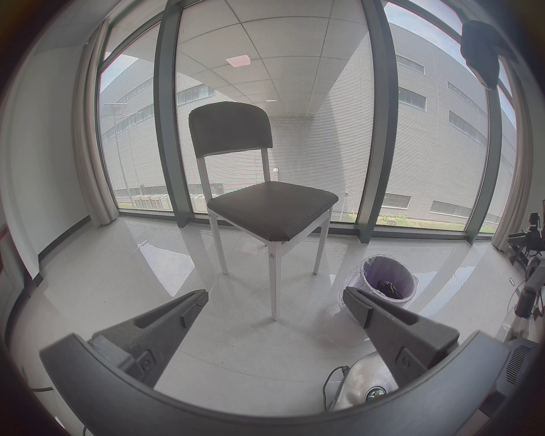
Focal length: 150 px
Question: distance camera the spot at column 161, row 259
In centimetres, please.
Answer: Close to 80.7 centimetres.

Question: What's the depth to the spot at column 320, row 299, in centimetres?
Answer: I'd estimate 60.4 centimetres.

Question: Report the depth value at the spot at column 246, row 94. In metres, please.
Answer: 0.750 metres from the camera.

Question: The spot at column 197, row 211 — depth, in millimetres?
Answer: Its depth is about 1227 millimetres.

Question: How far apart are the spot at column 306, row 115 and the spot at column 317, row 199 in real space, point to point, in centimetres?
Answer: My estimate is 63.4 centimetres.

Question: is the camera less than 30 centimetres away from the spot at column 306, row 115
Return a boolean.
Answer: False

